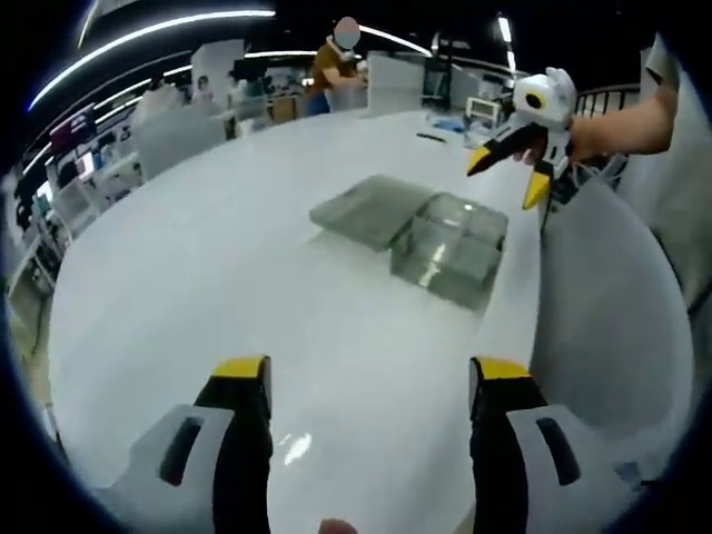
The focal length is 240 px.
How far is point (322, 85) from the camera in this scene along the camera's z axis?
4.127 feet

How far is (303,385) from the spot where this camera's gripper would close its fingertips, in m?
0.098

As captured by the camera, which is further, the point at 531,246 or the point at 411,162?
the point at 411,162

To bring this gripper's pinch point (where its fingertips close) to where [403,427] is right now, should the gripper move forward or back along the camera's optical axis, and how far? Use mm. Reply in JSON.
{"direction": "forward", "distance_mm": 32}

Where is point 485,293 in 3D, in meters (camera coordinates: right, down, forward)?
(0.145, 0.041, 0.261)

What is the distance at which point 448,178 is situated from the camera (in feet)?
1.651

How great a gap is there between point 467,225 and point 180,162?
109.2 cm

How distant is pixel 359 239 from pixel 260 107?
10.156 ft

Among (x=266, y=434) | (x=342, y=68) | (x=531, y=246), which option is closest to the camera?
(x=266, y=434)

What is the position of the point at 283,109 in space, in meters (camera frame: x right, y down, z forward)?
(-1.480, -2.663, 3.389)

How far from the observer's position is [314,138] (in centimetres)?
75.5

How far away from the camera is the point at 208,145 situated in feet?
2.983

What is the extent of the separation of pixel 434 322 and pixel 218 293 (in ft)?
0.840

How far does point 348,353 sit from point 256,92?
3.949 metres

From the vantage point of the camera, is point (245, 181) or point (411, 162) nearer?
point (245, 181)

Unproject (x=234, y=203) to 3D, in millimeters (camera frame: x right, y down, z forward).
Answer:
(-264, -113, 409)

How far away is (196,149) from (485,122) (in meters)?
1.578

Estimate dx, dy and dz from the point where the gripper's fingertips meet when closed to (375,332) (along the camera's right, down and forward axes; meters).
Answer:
(0.011, 0.020, 0.100)

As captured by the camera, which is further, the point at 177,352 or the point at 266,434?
the point at 177,352

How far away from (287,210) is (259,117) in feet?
9.404

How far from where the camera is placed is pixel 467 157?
65.7 centimetres

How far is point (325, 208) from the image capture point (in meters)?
0.320

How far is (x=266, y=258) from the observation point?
0.974 feet

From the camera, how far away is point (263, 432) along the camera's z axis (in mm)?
64

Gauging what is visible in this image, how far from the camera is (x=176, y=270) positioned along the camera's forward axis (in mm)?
272

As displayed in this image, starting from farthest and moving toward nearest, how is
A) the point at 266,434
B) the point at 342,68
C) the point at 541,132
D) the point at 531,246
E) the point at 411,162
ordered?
the point at 342,68
the point at 411,162
the point at 531,246
the point at 541,132
the point at 266,434

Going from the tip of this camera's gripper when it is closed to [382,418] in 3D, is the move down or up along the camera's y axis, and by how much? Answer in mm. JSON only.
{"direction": "down", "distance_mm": 80}
